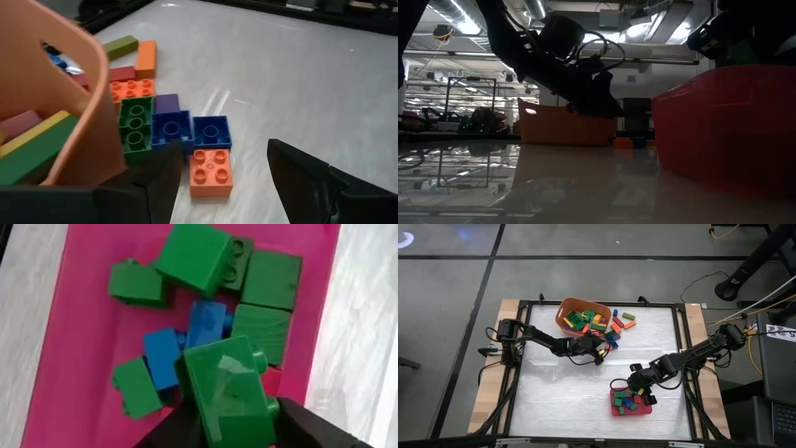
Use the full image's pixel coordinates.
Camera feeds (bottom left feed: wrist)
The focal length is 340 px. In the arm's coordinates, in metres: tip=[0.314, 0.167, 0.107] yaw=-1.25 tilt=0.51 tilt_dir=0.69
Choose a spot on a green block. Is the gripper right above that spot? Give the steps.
Green block: at (231, 396)
Where the gripper would land: (237, 412)
Offset right in the picture ≈ 0.000 m
Offset up in the picture ≈ 0.005 m
Picture right, in the arm's axes = (cos(yaw), sin(yaw)) = (cos(-1.25), sin(-1.25)) = (0.315, -0.949)
Picture up, in the arm's axes = (-sin(yaw), cos(yaw)) = (0.949, 0.315)
Move = offset right × picture right + offset up × picture up = 0.000 × (0.315, -0.949) + 0.005 × (0.949, 0.315) = (0.005, 0.002) m
Goal = tip + move = (0.314, 0.167) + (0.005, 0.002) = (0.319, 0.169) m
Length of the move = √(0.005² + 0.002²) = 0.005 m
Lined up (within 0.02 m)? 0.005 < 0.02, so yes
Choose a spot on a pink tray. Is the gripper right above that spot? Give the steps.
Pink tray: at (82, 376)
Where the gripper would land: (237, 412)
Offset right in the picture ≈ -0.105 m
Offset up in the picture ≈ 0.016 m
Picture right, in the arm's axes = (cos(yaw), sin(yaw)) = (cos(-1.25), sin(-1.25)) = (0.315, -0.949)
Picture up, in the arm's axes = (-sin(yaw), cos(yaw)) = (0.949, 0.315)
Move = offset right × picture right + offset up × picture up = -0.105 × (0.315, -0.949) + 0.016 × (0.949, 0.315) = (-0.018, 0.105) m
Goal = tip + move = (0.314, 0.167) + (-0.018, 0.105) = (0.296, 0.272) m
Length of the move = √((-0.018)² + 0.105²) = 0.107 m
Lined up (within 0.02 m)? 0.107 ≥ 0.02, so no
